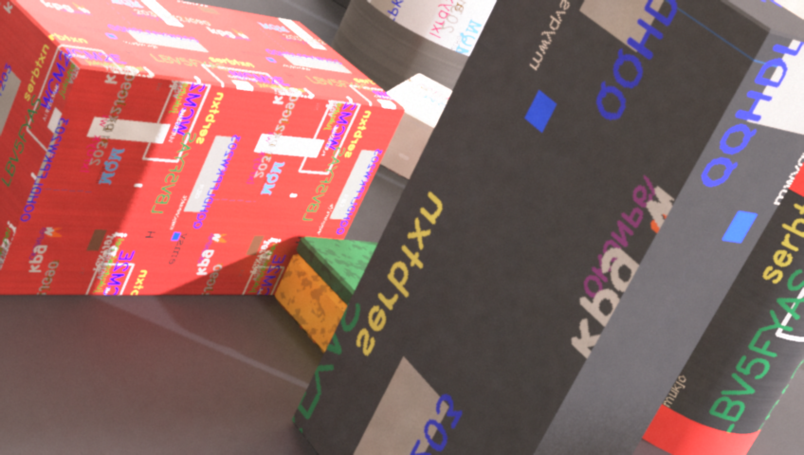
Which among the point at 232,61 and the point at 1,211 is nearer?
the point at 1,211

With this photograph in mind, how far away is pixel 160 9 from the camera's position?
1.647ft

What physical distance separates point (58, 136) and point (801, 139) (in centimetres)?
19.9

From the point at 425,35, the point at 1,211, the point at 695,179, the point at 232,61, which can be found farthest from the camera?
the point at 425,35

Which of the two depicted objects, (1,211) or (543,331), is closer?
(543,331)

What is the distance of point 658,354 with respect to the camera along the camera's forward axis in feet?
1.30

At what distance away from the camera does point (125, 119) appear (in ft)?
1.47

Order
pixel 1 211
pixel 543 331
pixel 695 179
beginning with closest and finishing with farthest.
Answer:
pixel 695 179
pixel 543 331
pixel 1 211

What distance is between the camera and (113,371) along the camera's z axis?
0.45 m

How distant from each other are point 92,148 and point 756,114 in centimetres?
18.8

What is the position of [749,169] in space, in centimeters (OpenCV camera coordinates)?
(8.2, -1.4, 37.5)

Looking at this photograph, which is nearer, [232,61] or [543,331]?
[543,331]

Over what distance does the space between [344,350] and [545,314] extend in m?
0.08

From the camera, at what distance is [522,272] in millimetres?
400

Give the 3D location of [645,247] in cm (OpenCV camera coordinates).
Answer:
(5.7, 0.5, 37.1)

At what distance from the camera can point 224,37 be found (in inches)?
19.86

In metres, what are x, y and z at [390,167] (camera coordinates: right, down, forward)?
(-0.005, -0.027, 0.697)

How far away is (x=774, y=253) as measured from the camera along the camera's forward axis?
533mm

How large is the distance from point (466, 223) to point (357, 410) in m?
0.07

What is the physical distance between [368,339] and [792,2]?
3700 mm

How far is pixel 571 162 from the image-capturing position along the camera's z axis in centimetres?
39.1

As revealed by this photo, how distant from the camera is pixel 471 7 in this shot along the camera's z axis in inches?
29.89

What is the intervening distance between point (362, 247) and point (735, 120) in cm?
19.9
